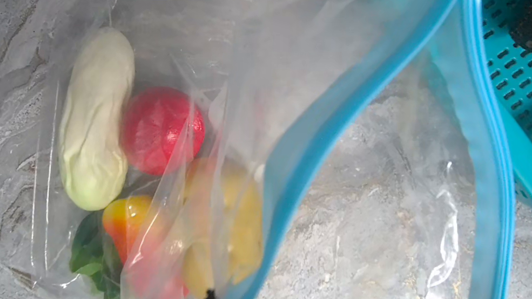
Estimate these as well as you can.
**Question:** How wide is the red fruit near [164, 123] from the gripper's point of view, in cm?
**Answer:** 6cm wide.

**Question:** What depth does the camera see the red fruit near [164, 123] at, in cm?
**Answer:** I'd estimate 26cm.

